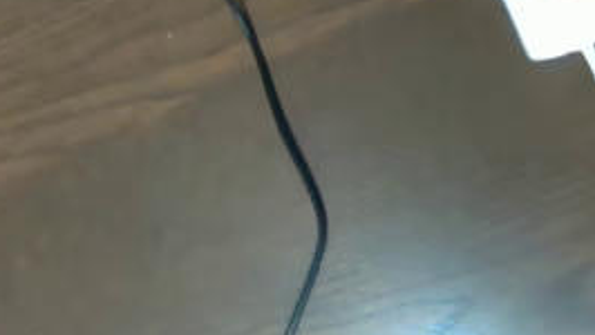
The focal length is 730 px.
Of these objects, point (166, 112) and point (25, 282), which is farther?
point (25, 282)

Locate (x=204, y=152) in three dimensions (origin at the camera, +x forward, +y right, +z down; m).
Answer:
(0.473, -0.058, -0.010)

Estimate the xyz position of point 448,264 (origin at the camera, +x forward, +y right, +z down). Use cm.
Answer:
(43.4, 9.1, 5.8)

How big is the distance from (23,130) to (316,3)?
22.0 cm

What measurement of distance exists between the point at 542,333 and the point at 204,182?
0.23 m

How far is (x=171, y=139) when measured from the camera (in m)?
0.48

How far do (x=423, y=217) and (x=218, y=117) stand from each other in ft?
0.47

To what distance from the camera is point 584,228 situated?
40.9cm

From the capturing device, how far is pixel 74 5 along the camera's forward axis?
0.49 metres

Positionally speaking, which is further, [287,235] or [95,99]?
[95,99]

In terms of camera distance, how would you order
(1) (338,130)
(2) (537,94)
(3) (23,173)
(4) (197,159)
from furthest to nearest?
(3) (23,173)
(4) (197,159)
(1) (338,130)
(2) (537,94)

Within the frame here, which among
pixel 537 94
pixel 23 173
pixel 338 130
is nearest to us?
pixel 537 94

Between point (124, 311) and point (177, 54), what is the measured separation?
0.17 metres

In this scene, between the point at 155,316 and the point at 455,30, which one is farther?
the point at 155,316

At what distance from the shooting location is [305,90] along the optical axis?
0.45 metres

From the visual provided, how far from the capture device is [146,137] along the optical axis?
0.48 meters

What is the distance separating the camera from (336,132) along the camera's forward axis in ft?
1.47

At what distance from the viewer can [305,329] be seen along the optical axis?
18.26 inches

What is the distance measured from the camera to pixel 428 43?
1.394ft

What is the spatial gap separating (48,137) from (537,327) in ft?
1.11

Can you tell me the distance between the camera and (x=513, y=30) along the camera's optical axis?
410mm

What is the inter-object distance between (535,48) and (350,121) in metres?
0.12

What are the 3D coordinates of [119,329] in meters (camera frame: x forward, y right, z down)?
(0.502, -0.115, 0.106)
